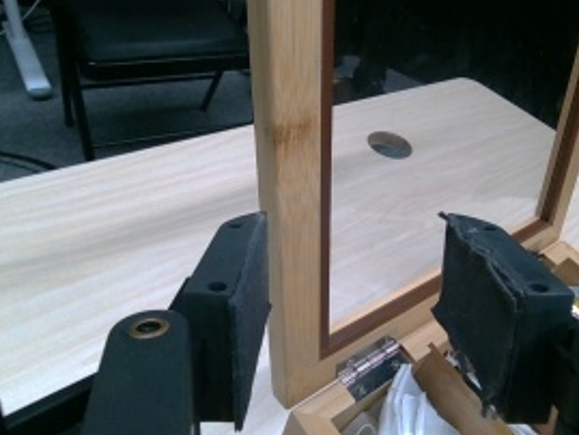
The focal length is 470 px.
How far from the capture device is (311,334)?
0.19m

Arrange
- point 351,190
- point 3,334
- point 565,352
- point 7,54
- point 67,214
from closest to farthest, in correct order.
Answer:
point 565,352, point 351,190, point 3,334, point 67,214, point 7,54

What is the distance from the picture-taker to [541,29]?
0.716 feet

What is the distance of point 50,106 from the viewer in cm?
150.9

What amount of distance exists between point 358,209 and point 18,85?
1.71 m

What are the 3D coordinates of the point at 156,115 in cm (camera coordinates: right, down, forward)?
(-42.6, -32.8, 153.2)

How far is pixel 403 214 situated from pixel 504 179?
8.5cm

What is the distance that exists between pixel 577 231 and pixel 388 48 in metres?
0.38

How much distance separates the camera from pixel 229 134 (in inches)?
18.38

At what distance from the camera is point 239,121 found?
62.07 inches

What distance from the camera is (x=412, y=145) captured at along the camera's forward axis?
192 millimetres

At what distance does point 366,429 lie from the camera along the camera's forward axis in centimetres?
20.1

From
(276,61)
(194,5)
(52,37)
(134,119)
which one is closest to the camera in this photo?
(276,61)

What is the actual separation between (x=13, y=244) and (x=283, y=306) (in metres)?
0.24

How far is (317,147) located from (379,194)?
0.169 ft

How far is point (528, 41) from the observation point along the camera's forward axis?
0.703 feet

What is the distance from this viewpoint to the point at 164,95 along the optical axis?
5.305 ft

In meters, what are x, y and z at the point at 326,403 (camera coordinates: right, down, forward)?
(0.016, 0.080, 0.198)

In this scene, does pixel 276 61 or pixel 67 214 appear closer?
pixel 276 61

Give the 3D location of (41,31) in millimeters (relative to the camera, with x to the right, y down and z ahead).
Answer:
(-941, -710, 1839)

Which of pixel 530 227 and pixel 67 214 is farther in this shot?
pixel 67 214

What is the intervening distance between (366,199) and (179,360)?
136 mm

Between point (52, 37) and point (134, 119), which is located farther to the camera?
point (52, 37)
